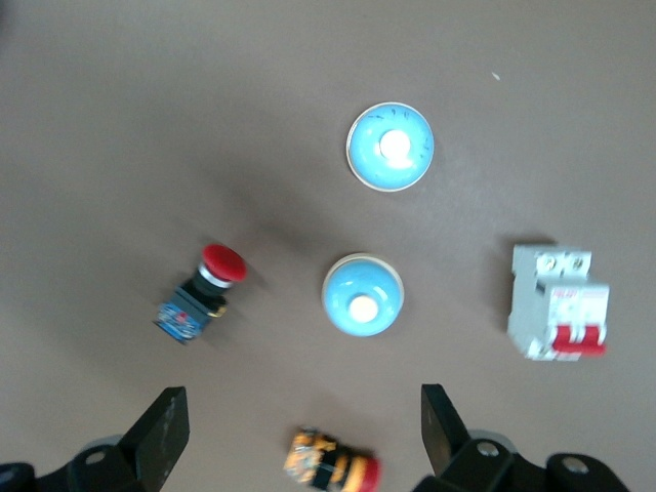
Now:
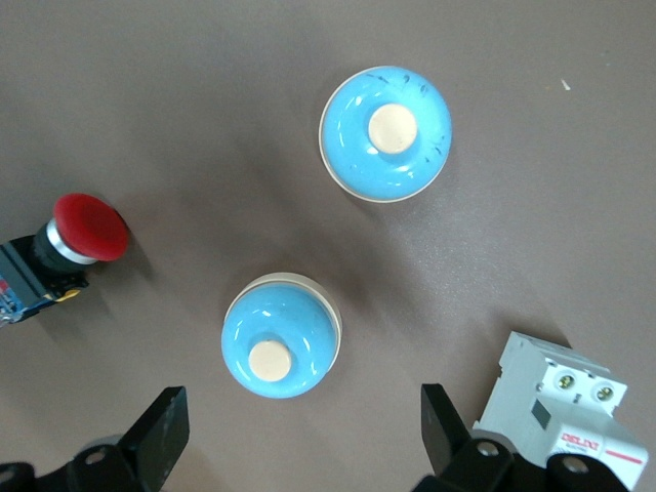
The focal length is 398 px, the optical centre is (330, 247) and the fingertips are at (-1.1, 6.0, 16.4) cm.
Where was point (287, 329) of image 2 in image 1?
[367, 287]
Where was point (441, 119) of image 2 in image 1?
[422, 129]
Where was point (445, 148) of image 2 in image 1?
[430, 144]
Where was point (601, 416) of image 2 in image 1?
[579, 279]
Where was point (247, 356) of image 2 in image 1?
[348, 312]
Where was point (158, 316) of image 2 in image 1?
[276, 309]
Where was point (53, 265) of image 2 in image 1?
[210, 293]
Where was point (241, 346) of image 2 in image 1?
[342, 308]
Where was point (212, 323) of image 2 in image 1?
[314, 303]
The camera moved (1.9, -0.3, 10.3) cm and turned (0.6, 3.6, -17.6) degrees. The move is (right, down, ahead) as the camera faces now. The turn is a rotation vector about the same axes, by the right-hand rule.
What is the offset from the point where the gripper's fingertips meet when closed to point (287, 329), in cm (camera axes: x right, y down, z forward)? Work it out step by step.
Same point in image 1: (367, 287)
Lens distortion: small
With the camera's turn undone = (367, 287) rotated by (-0.6, -3.6, 17.6) degrees = (328, 297)
Parallax in x = 328 - 287 = 41 px
Pixels from centre = 328 - 330 = -2 px
Depth = (focal length · move right - pixels from centre · move ahead) / parallax = (398 · 1.9 - (-2) · 10.3) / 41 = (756.2 - (-20.6)) / 41 = 776.8 / 41 = 18.9 cm
Right of the camera = (x - centre x) · depth / focal length = (287 - 330) · 18.9 / 398 = -2.0 cm
Down from the camera = (y - centre y) · depth / focal length = (329 - 247) · 18.9 / 398 = 3.9 cm
From the fingertips = (right, down, depth) - fingertips = (-2.0, 3.9, 18.9) - (-1.1, 6.0, 16.4) = (-0.9, -2.1, 2.5) cm
Between the fingers? no
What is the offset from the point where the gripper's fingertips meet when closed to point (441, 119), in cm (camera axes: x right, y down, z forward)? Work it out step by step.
Same point in image 1: (422, 129)
Lens distortion: small
With the camera's turn undone = (422, 129) rotated by (-0.6, -3.6, 17.6) degrees = (426, 164)
Parallax in y = 164 - 119 = 45 px
Pixels from centre = 164 - 247 = -83 px
Depth = (focal length · move down - pixels from centre · move ahead) / parallax = (398 · (-0.3) - (-83) · 10.3) / 45 = (-119.4 - (-854.9)) / 45 = 735.5 / 45 = 16.3 cm
Right of the camera = (x - centre x) · depth / focal length = (441 - 330) · 16.3 / 398 = 4.5 cm
Down from the camera = (y - centre y) · depth / focal length = (119 - 247) · 16.3 / 398 = -5.2 cm
From the fingertips = (right, down, depth) - fingertips = (4.5, -5.2, 16.3) - (-1.1, 6.0, 16.4) = (5.6, -11.2, -0.1) cm
Between the fingers? no
